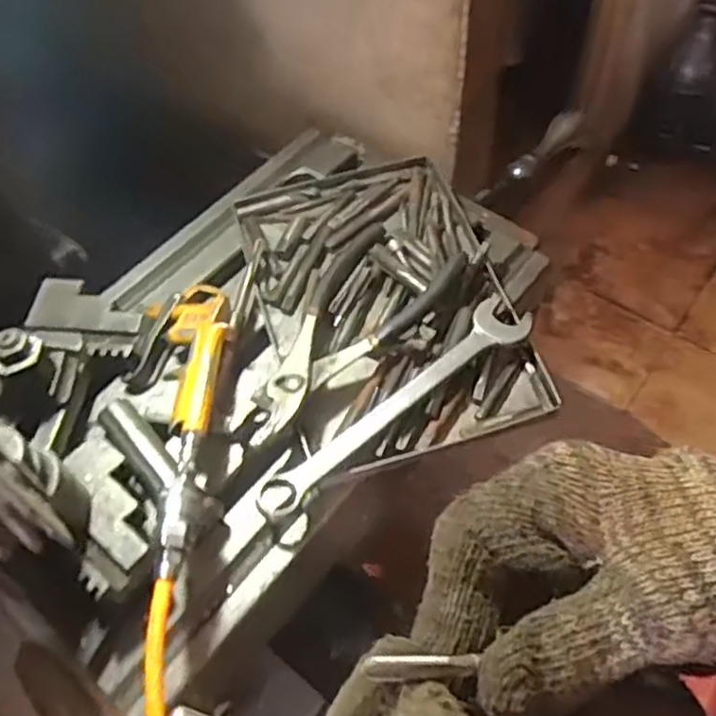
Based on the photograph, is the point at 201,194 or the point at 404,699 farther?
the point at 201,194

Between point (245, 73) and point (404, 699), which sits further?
point (245, 73)

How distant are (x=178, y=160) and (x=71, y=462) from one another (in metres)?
0.900

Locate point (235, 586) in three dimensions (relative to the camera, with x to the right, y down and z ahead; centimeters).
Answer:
(-7.1, 13.3, 42.4)

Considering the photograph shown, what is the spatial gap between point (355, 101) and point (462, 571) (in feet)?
3.048

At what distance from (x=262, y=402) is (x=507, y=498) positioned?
229 mm

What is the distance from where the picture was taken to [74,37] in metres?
1.086

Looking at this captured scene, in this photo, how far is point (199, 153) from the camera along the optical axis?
47.97 inches

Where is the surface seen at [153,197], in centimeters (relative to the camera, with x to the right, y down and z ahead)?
(-35.9, -28.3, 128.3)

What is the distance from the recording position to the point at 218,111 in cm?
115.6

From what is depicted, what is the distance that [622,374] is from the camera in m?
1.485

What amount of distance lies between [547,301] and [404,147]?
0.606 meters

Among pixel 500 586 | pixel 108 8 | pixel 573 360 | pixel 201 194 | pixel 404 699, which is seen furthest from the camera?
pixel 573 360

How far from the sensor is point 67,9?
1058 mm

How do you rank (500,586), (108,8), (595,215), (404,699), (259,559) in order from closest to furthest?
(404,699), (500,586), (259,559), (108,8), (595,215)

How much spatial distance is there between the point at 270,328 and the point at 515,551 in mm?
292

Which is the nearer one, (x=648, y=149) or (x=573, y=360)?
(x=573, y=360)

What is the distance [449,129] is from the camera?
3.356ft

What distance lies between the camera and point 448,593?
0.257 meters

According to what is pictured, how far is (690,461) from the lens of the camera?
0.845 ft

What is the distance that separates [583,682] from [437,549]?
0.214 feet

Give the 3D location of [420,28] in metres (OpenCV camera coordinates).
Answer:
(0.080, -0.419, 0.917)

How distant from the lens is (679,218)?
1.720 meters
